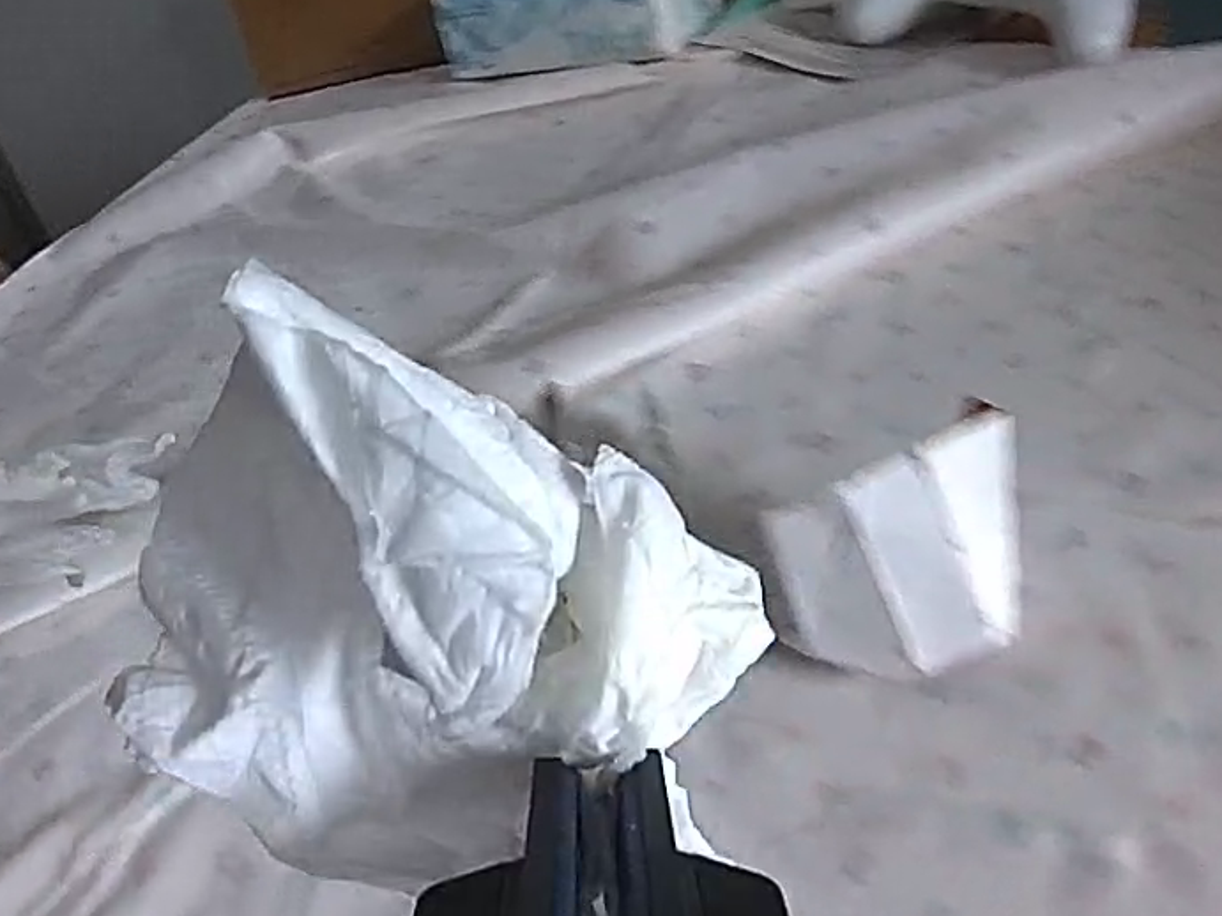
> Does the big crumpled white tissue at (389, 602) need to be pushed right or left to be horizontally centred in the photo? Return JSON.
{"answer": "right"}
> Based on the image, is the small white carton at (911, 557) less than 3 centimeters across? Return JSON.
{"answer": false}
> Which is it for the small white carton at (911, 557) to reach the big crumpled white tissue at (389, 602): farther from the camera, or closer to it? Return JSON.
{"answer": "closer"}
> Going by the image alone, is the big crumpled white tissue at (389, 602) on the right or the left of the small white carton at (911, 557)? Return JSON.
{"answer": "left"}
